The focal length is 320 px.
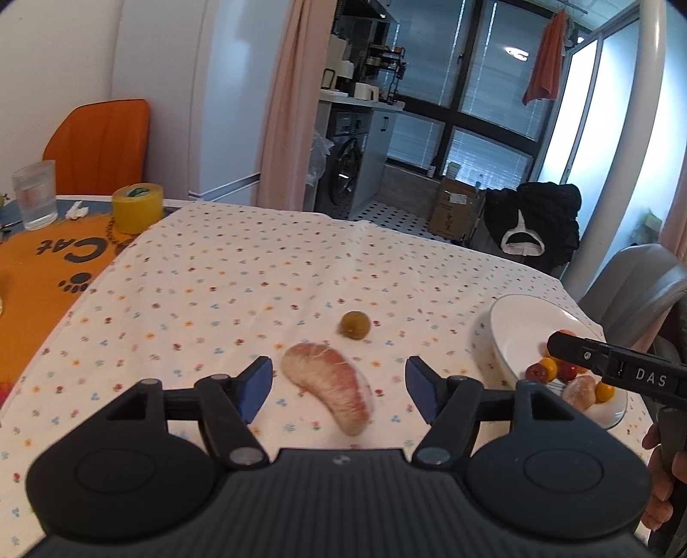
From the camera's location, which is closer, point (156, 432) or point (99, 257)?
point (156, 432)

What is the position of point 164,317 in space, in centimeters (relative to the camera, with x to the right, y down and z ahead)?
(-16.1, 2.7, 25.9)

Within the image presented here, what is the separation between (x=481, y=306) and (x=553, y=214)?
0.94m

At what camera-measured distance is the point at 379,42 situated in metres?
2.20

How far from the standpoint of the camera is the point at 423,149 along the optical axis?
8.535 feet

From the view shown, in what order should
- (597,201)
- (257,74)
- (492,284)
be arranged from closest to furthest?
(492,284), (257,74), (597,201)

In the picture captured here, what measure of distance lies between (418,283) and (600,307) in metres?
1.09

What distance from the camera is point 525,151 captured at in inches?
85.69

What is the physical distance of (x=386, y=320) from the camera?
336 mm

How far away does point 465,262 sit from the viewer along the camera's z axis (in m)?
0.50

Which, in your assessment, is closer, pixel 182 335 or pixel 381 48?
pixel 182 335

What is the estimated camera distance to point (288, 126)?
3.541ft

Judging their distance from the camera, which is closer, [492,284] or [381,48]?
[492,284]

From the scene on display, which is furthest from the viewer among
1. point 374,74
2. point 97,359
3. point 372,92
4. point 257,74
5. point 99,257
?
point 374,74

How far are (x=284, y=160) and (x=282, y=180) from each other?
0.267 ft

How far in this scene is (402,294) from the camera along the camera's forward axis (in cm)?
37.6

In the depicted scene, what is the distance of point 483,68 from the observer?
6.614 feet

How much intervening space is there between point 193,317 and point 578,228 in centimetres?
134.7

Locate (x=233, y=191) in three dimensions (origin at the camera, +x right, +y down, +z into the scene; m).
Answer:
(-0.376, -0.337, 1.043)

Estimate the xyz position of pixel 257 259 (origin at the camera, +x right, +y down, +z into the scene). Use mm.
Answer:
(-103, -34, 384)

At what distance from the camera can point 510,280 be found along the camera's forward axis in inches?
18.98

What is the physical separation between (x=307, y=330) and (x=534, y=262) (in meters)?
1.15

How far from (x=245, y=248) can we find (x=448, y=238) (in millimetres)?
2300
